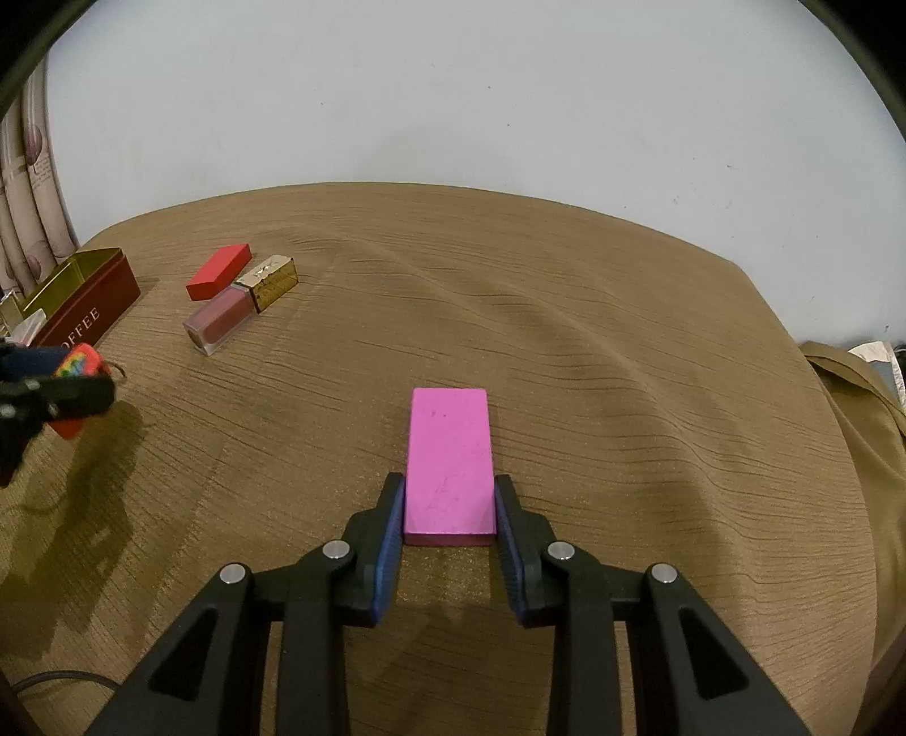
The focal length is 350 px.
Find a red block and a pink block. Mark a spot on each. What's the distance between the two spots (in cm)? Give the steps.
Red block: at (231, 259), depth: about 21.5 cm
Pink block: at (451, 469), depth: about 11.5 cm
Offset across the image: about 20.9 cm
Depth offset = 21.5 - 11.5 = 10.0 cm
Distance = sqrt(offset across the image^2 + depth offset^2) = sqrt(20.9^2 + 10.0^2) = 23.2 cm
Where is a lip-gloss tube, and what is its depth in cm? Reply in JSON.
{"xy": [215, 320], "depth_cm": 16.5}
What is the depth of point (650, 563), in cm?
10.8
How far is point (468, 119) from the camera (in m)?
0.31
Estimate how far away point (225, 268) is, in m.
0.21
